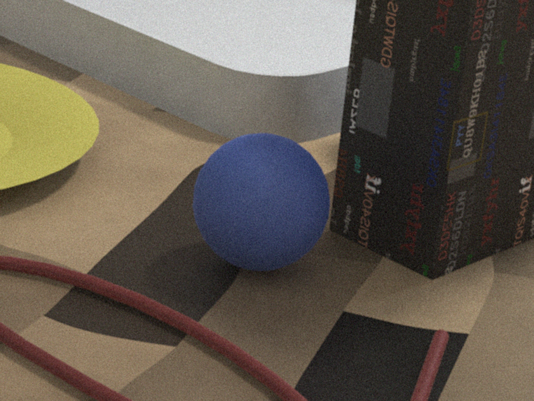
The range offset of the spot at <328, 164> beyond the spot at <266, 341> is 0.169 m.
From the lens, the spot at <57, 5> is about 0.842 m away.
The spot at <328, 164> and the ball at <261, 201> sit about 0.152 m from each other.
